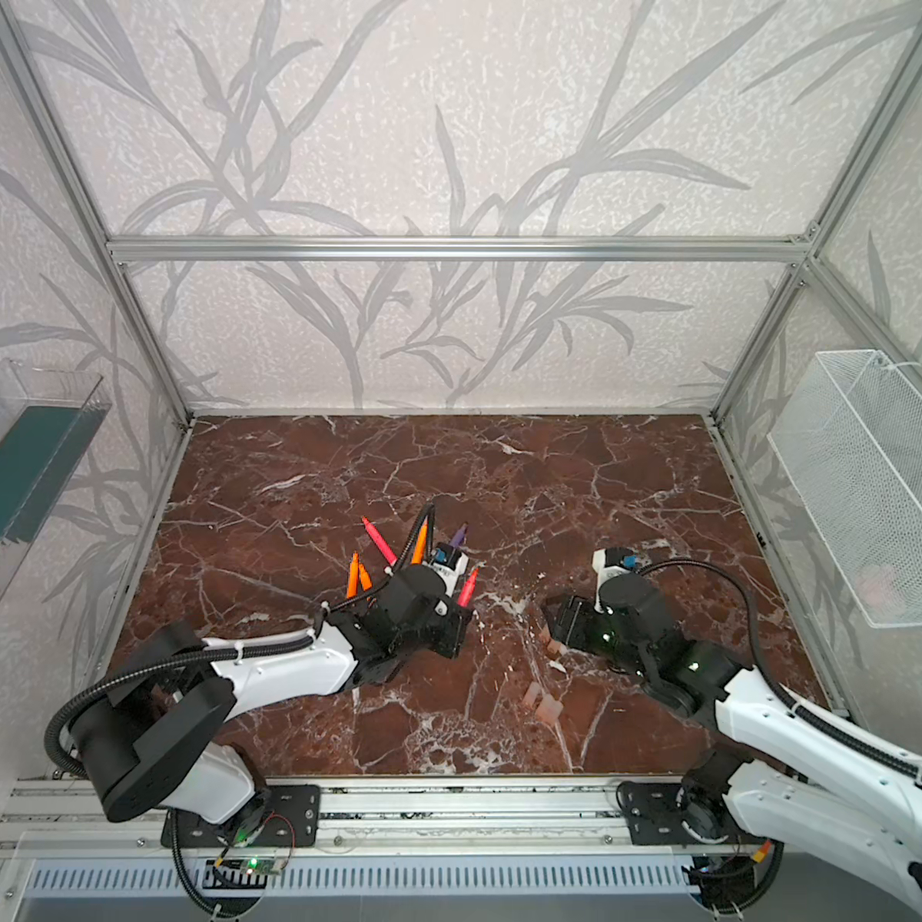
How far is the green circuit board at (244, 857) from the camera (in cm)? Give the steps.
Edges: (210, 857), (279, 857)
Actual size ≈ 8.5 cm
Apparent size = 279 − 210 = 69 px
Focal length ≈ 570 px
Depth = focal length × actual size ÷ apparent size = 570 × 8.5 ÷ 69 = 70.2 cm
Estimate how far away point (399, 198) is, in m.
0.924
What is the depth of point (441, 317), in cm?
110.8
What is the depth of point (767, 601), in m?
0.963
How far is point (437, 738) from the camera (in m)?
0.822
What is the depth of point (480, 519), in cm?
106.9
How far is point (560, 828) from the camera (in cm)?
74.5
